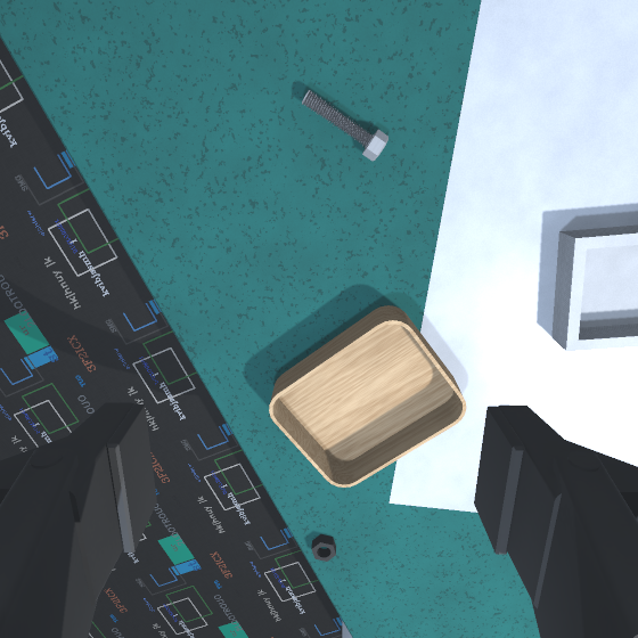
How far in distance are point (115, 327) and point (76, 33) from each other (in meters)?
0.927

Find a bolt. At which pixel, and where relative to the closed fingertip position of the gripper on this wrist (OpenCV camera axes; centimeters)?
[348, 125], offset (1.9, -14.9, 21.0)

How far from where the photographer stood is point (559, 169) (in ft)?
1.077

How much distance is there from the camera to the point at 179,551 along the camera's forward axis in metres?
1.383

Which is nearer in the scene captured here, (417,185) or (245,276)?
(417,185)

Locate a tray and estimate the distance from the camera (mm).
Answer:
(366,398), 388 mm

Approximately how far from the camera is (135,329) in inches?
45.58

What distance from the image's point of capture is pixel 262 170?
1.100 feet

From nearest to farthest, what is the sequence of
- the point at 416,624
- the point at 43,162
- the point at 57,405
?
the point at 416,624 → the point at 43,162 → the point at 57,405

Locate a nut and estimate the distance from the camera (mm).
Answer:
(321, 551), 441 mm

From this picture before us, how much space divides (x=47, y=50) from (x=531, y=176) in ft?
1.057

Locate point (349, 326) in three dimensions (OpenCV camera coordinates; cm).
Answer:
(2.3, 0.6, 37.1)

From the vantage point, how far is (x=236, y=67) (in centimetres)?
31.4

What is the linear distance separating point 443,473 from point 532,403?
0.301 ft

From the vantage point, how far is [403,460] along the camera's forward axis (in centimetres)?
41.0

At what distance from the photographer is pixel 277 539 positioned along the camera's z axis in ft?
4.447

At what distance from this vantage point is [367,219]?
1.129 ft

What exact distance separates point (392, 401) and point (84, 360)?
1012 millimetres

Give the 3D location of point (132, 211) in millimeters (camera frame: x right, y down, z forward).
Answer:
(-130, -75, 348)

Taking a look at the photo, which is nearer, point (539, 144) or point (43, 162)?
point (539, 144)
